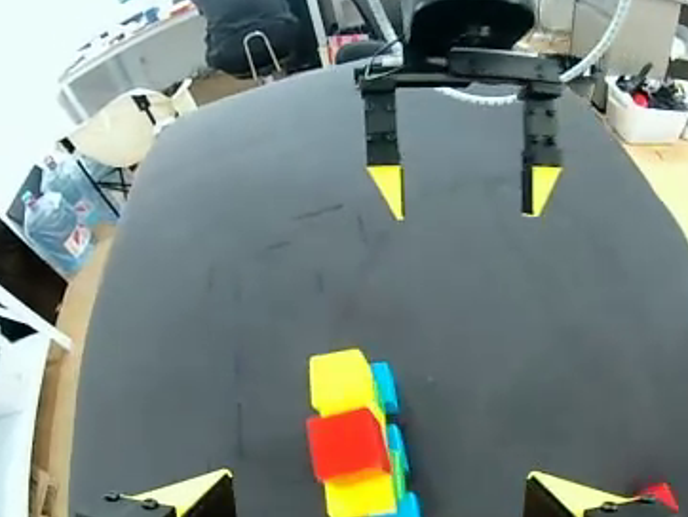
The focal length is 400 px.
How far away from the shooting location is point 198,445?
29.6cm

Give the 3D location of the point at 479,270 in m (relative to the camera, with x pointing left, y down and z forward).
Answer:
(-0.119, 0.009, 0.339)

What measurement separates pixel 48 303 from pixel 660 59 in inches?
127.14

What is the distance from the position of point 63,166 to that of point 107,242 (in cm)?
52.0

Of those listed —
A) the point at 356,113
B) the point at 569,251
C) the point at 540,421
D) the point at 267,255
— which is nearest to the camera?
the point at 540,421

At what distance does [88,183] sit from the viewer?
1.728m

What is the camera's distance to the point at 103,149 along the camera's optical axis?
1.403m

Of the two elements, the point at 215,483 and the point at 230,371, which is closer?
the point at 215,483

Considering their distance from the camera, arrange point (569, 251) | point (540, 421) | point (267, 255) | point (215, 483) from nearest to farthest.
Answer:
1. point (215, 483)
2. point (540, 421)
3. point (569, 251)
4. point (267, 255)

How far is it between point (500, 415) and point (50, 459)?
171.8cm

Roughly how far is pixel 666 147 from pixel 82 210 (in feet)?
9.623

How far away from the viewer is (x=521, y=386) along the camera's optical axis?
0.267m

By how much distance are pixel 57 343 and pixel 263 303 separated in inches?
62.48

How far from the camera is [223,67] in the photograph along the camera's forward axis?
5.655ft

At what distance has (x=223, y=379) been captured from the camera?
1.082ft

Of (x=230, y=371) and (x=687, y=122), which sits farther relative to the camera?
(x=687, y=122)

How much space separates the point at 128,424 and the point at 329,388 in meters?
0.247

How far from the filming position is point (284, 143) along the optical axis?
1.742 feet

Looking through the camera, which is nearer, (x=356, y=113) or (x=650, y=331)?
(x=650, y=331)

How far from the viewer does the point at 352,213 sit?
415mm

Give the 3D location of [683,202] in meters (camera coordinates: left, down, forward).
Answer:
(-1.385, -0.316, 1.220)

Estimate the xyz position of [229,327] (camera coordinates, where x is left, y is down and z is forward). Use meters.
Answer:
(0.109, 0.062, 0.362)

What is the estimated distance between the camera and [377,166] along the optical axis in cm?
24.6
